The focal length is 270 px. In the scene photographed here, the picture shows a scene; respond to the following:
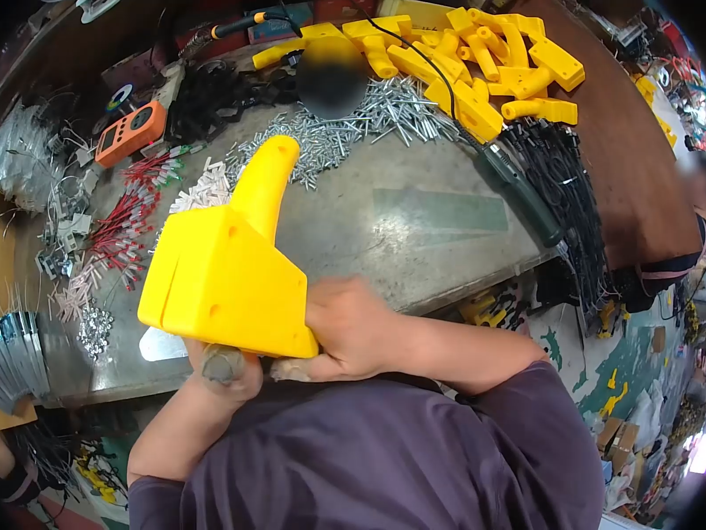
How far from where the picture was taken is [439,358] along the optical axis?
0.24 meters

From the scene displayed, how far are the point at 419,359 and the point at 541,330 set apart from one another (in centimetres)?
144.6

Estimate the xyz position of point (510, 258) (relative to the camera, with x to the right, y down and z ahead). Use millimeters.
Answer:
(230, -11, 348)

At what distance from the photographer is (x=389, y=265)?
0.32 m

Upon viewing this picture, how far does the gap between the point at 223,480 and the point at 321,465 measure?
0.286 feet

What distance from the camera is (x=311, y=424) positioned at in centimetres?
20.2

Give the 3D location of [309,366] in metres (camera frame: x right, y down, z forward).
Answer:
(-0.030, 0.070, 0.176)

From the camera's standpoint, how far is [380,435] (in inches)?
7.17

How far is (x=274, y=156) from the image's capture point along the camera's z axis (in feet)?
0.55

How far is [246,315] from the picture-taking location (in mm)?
128

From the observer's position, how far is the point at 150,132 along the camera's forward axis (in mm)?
260

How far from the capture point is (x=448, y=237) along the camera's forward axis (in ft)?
1.12

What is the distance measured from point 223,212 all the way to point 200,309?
0.136ft

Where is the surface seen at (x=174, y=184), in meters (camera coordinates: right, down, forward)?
(-0.246, -0.114, 0.305)

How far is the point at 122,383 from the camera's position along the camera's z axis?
25.1 centimetres

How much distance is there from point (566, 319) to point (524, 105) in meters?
1.51

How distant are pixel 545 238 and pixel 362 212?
0.963ft
